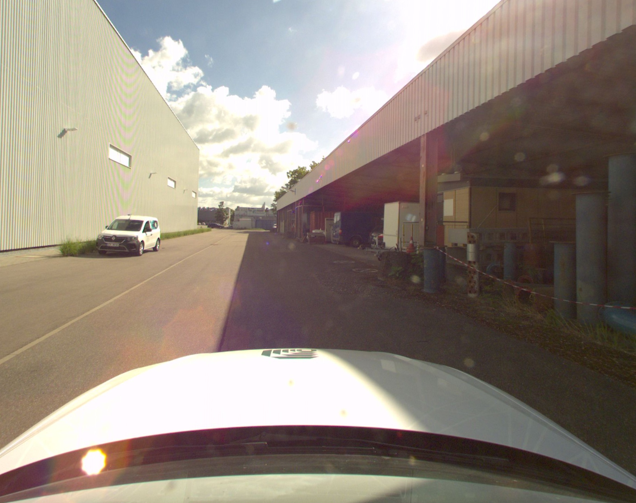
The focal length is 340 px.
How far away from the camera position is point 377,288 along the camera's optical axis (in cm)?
802

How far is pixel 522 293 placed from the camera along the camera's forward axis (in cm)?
648

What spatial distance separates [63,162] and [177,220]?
88.9 feet

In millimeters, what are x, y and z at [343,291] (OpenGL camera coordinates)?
(517, -864, -7818)

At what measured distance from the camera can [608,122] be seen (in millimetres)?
11957

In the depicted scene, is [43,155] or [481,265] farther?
[43,155]

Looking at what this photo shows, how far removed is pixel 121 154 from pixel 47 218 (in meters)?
10.4

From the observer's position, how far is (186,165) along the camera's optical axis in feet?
153

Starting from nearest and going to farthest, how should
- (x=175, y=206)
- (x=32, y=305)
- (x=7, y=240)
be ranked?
(x=32, y=305)
(x=7, y=240)
(x=175, y=206)

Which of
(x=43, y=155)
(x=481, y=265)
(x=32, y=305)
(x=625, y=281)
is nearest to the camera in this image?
(x=625, y=281)

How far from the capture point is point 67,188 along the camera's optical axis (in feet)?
53.2

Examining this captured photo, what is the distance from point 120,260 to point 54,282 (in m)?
5.07

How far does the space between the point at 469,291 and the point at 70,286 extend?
29.7 ft

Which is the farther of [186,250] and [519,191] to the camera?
[186,250]

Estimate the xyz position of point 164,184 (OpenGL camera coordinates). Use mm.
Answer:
(-17092, 7205, -35055)

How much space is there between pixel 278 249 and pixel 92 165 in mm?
12380

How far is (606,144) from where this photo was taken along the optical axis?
14.2 m

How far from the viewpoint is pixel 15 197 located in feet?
40.9

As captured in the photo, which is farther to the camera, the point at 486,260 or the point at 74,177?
the point at 74,177

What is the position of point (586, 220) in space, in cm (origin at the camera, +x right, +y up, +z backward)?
(387, 47, -534)

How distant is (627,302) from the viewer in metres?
5.43

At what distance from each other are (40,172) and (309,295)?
14.9 metres

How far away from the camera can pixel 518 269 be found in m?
8.43
